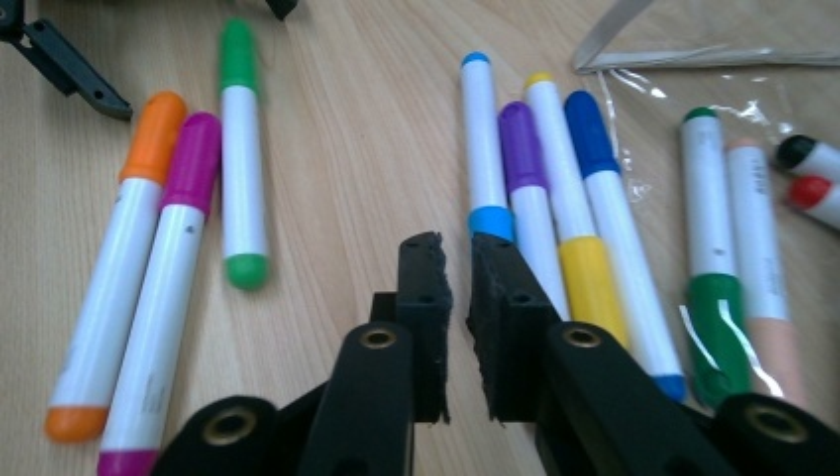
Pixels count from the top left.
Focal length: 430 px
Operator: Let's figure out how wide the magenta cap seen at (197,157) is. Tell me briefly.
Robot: Best guess: 0.017 meters.
